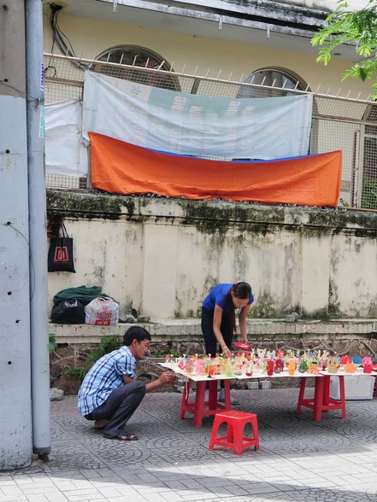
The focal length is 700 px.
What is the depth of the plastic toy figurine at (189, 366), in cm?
768.8
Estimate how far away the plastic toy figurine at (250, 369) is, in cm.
778.3
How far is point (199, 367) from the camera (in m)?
7.633
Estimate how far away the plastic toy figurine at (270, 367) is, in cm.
785.5
